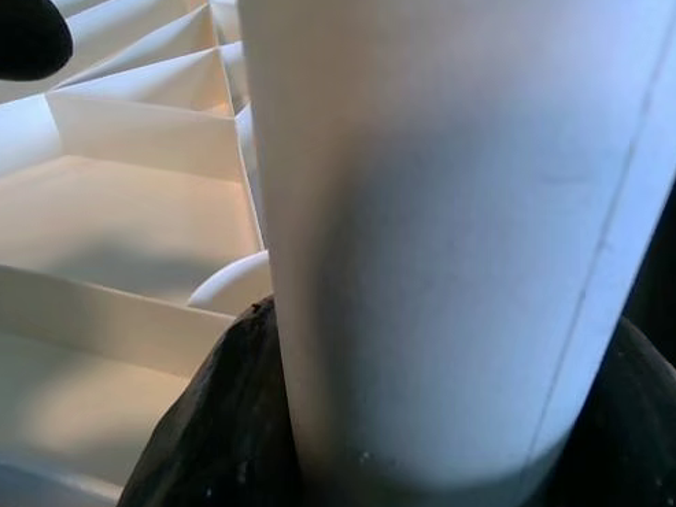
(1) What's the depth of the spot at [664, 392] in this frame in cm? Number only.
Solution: 6.0
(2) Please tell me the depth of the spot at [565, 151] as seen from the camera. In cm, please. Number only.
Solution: 4.6
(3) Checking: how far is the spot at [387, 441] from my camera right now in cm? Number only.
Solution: 5.7
